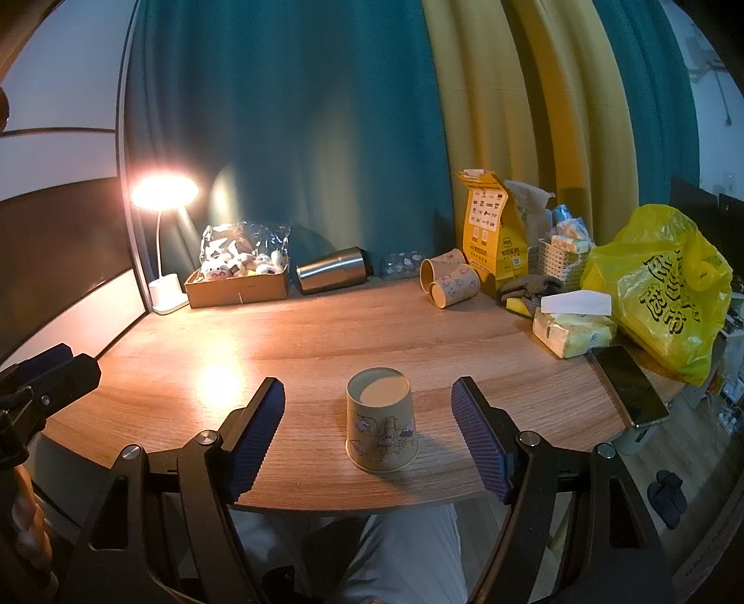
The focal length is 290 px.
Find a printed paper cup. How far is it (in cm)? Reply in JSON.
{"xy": [381, 420], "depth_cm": 21.1}
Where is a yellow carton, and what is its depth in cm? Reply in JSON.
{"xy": [490, 237], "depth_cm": 52.0}
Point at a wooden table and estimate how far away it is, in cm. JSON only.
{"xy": [288, 334], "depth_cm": 48.3}
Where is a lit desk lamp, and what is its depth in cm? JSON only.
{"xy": [162, 195], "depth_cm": 51.4}
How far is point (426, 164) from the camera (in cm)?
64.1
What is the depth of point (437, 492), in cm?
20.6
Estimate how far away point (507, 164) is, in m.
0.609
